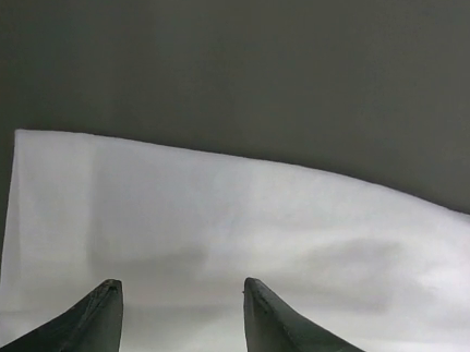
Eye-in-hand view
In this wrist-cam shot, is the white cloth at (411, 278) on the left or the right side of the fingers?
right
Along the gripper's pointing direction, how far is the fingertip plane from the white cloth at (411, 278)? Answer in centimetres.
3.2
